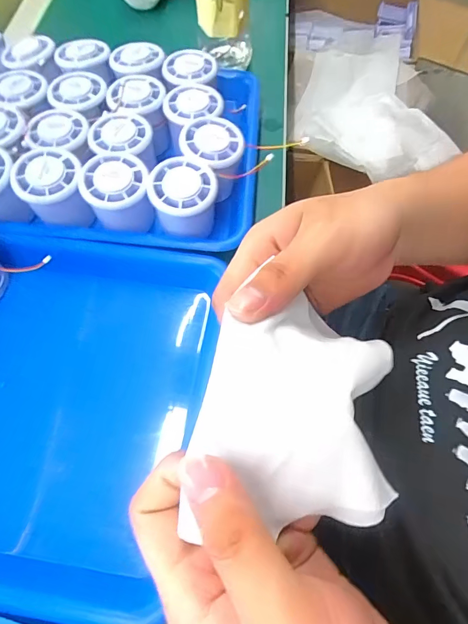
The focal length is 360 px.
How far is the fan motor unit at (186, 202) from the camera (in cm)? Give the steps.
Opposite edges: (182, 156), (182, 237)
Real size ≈ 6.8 cm
Size in the image = 237 - 156 = 81 px
Depth = focal length × real size / size in the image = 360 × 6.8 / 81 = 30.2 cm
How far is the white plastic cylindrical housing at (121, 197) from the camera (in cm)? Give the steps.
Opposite edges: (116, 153), (116, 230)
Real size ≈ 6.6 cm
Size in the image = 230 - 153 = 77 px
Depth = focal length × real size / size in the image = 360 × 6.6 / 77 = 30.9 cm
